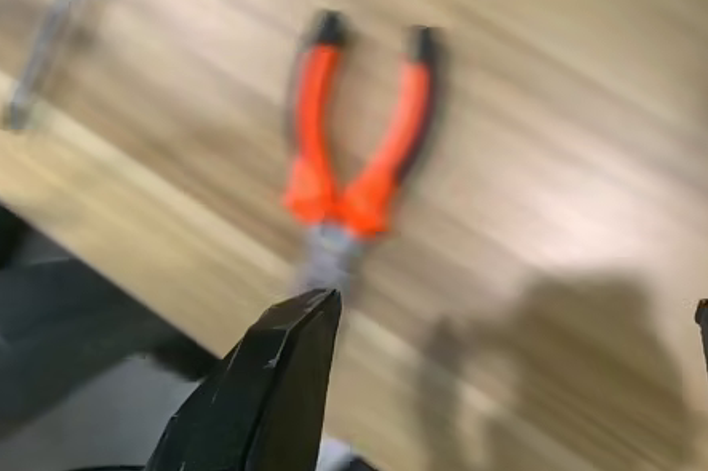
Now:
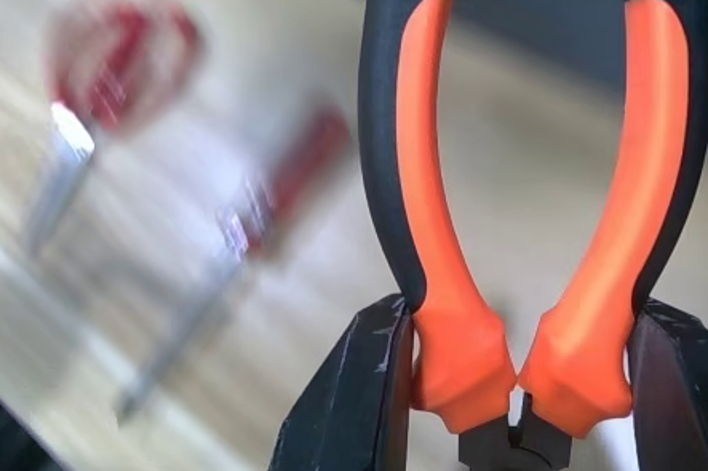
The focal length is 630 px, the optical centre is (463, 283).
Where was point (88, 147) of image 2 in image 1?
out of view
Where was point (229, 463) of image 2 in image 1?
[124, 164]
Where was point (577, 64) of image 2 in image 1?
out of view
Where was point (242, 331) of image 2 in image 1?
[114, 33]
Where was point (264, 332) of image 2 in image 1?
[137, 33]
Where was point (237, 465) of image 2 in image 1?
[132, 165]
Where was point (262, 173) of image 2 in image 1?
out of view
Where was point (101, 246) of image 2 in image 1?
out of view
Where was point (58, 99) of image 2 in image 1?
out of view
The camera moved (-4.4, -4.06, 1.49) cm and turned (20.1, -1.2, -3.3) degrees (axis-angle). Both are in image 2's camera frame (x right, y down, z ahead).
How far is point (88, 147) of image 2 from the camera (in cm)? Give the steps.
Same point in image 1: out of view, so can't triangulate
Depth ≈ 35.2 cm
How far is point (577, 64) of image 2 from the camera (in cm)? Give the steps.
Same point in image 1: out of view, so can't triangulate
Depth ≈ 30.3 cm
